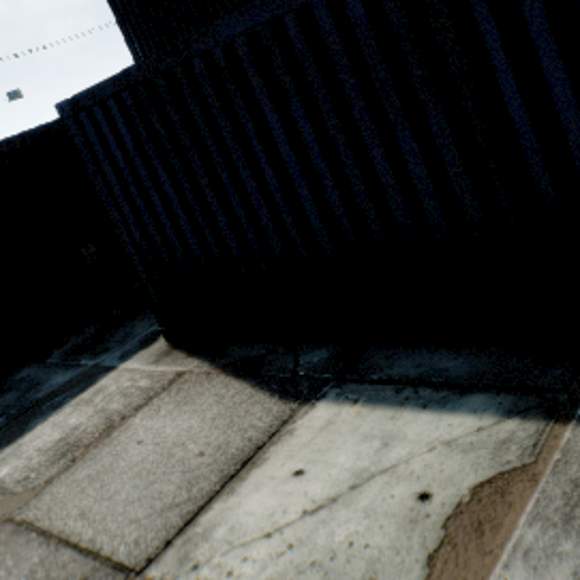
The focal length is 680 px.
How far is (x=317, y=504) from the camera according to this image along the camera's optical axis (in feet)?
14.5

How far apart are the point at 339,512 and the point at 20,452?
4.09 meters

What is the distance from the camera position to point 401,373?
5.39 meters

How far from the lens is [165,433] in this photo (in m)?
6.17

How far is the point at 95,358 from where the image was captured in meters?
8.92

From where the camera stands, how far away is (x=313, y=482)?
463 centimetres

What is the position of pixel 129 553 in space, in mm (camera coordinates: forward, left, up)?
(4820, 1020, -1629)

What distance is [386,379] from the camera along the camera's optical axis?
539 centimetres

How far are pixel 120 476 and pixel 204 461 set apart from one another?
80cm

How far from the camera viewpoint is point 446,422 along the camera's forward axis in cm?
459

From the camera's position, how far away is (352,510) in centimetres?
423

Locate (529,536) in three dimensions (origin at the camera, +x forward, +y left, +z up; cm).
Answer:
(350, -115, -114)

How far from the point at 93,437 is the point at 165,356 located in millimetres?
1408

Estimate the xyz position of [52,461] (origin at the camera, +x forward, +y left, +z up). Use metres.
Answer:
(6.64, 2.13, -1.47)

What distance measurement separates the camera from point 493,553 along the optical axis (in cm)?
351
